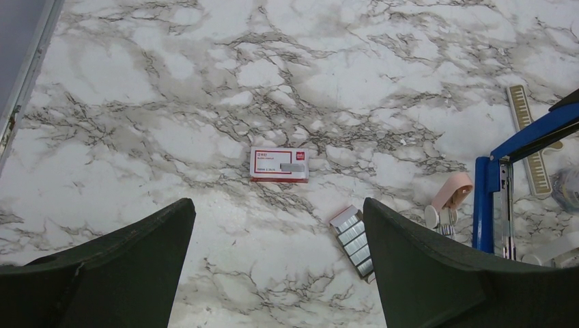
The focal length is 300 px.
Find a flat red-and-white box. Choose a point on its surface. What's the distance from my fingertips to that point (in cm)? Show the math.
Where the fingertips would meet: pixel (277, 205), depth ≈ 14.9 cm
Flat red-and-white box: pixel (278, 165), depth ≈ 34.0 cm
Ahead = object depth - fingertip depth = 34.0 - 14.9 = 19.1 cm
Right of the fingertips ≈ -0.8 cm
Down from the fingertips ≈ -2.2 cm
Distance = √(ahead² + right² + down²) = √(19.1² + (-0.8)² + (-2.2)²) = 19.2 cm
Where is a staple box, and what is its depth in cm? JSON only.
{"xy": [354, 240], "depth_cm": 34.1}
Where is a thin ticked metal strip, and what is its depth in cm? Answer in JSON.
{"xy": [538, 175], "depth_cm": 37.1}
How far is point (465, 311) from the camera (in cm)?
6.3
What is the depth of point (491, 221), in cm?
34.8
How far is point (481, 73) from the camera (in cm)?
40.2
